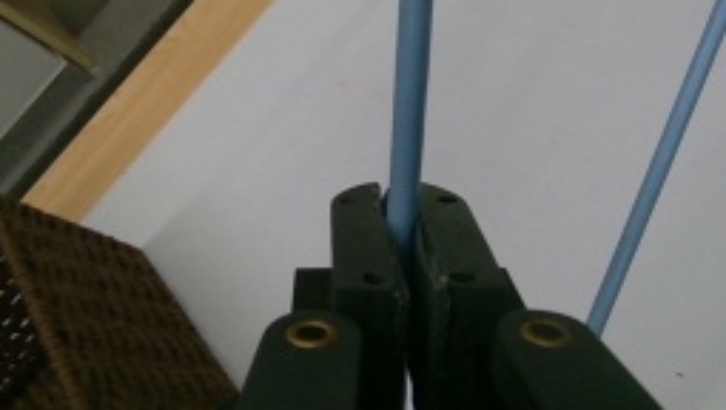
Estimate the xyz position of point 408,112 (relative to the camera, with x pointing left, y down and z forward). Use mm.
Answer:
(-6, -13, 91)

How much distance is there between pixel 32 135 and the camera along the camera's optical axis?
54.91 inches

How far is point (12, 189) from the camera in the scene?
1407 mm

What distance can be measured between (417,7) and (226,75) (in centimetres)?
36.2

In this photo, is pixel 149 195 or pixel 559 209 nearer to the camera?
pixel 559 209

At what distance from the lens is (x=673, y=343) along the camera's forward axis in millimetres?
269

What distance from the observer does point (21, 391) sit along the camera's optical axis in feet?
1.322

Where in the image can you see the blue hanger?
(408, 101)

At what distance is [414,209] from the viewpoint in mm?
97

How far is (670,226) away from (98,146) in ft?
1.326

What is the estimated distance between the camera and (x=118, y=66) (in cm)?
138.4

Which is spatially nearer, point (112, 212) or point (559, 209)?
point (559, 209)

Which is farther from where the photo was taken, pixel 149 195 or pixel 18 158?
pixel 18 158

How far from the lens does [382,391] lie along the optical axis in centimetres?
8.3

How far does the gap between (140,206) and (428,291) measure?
1.218 feet

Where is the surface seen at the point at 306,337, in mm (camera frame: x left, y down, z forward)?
(7, 16, 75)

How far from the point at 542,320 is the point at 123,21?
1540 millimetres

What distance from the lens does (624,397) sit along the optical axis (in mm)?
62
